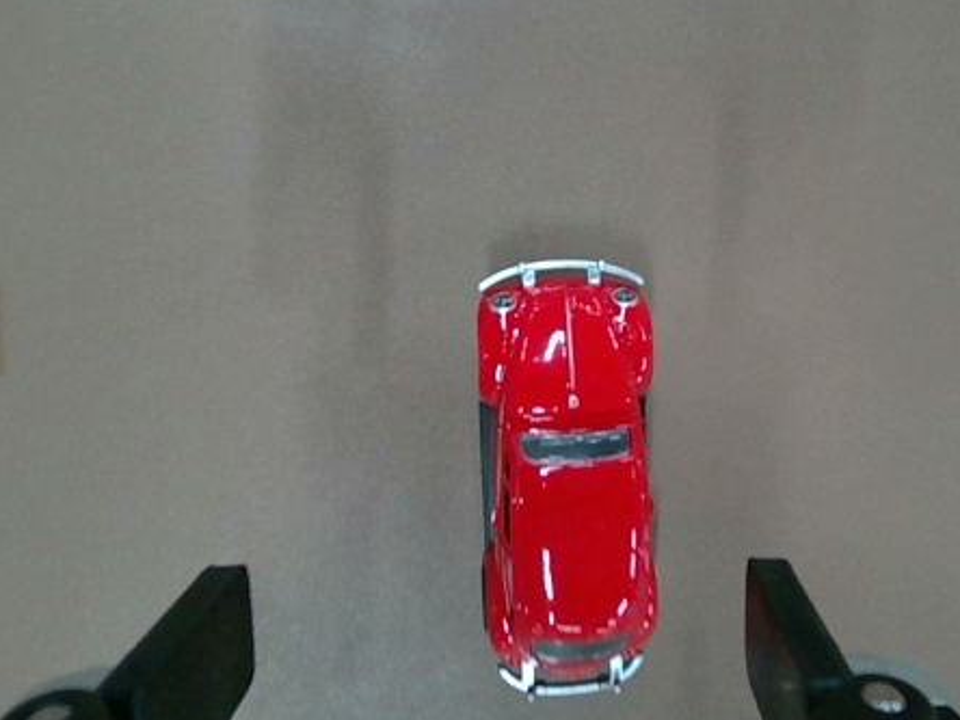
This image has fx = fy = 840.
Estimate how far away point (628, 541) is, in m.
0.202
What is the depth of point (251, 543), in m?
0.225
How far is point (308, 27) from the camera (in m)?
0.217
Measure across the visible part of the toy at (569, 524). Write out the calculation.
True size: about 11.4 cm
Opposite edges: (563, 262), (573, 692)
Size in pixels = sqrt((573 - 563)^2 + (692 - 262)^2) = 430 px
